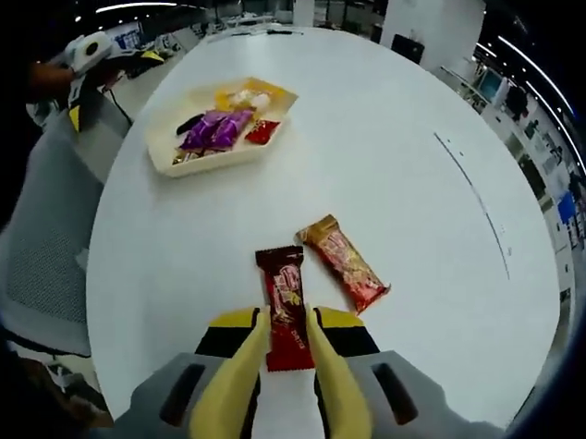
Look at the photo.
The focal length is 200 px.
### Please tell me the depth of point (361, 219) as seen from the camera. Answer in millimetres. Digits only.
179

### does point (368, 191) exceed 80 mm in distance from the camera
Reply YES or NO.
YES.

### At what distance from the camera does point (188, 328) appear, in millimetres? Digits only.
126

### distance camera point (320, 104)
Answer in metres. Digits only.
0.275

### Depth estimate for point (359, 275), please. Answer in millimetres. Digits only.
140

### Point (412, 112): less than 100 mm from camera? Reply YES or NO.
NO.

